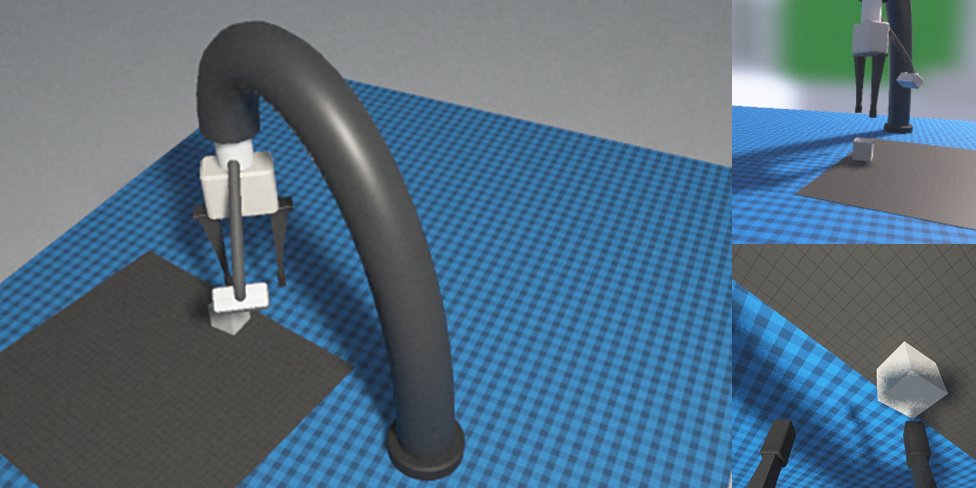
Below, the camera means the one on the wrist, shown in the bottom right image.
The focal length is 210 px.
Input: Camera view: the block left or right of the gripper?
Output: Right.
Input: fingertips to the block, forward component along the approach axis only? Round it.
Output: Approx. 4cm.
